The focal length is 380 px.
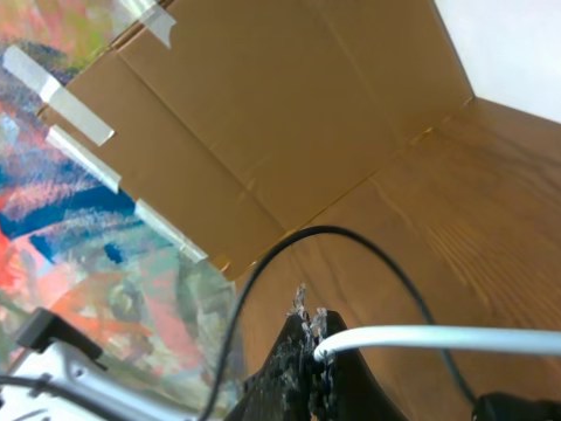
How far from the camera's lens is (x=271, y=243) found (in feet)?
3.437

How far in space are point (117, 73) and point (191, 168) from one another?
251 mm

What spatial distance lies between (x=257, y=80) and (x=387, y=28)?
0.316 meters

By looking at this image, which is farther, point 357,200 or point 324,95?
point 357,200

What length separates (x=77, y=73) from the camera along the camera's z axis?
31.31 inches

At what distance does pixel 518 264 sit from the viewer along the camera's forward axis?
1.860ft

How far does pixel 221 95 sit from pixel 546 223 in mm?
681

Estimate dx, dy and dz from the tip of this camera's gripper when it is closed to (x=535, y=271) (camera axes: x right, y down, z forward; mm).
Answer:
(378, 58, 447)

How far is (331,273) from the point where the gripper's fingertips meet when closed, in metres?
0.753

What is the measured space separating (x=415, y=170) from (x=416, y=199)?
4.20 inches

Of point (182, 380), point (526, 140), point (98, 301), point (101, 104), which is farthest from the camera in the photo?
point (182, 380)

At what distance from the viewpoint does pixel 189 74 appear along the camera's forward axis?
2.703ft

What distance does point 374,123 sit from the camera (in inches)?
36.80

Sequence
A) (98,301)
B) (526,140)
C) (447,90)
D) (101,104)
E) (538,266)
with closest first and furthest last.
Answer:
1. (538,266)
2. (526,140)
3. (101,104)
4. (447,90)
5. (98,301)

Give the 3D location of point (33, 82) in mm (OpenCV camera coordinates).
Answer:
(-495, -258, 791)

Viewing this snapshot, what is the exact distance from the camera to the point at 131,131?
33.87 inches

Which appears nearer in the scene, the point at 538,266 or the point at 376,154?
the point at 538,266

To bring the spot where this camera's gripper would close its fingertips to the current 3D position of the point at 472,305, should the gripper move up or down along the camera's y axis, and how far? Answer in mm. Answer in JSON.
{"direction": "down", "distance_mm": 114}

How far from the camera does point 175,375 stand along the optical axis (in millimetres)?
1214

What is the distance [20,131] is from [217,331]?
2.368ft

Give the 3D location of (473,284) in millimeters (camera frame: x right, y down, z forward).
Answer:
(314, 120, 592)

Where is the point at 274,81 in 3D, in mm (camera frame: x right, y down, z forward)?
(-13, -291, 855)

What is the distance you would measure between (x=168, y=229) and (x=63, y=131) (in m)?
0.318

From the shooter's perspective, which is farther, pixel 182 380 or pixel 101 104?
pixel 182 380

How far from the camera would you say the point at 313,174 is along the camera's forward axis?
0.973 metres

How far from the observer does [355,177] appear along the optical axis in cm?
99.4

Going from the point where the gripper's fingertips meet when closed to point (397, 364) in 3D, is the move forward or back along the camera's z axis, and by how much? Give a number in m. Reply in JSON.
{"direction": "forward", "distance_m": 0.491}
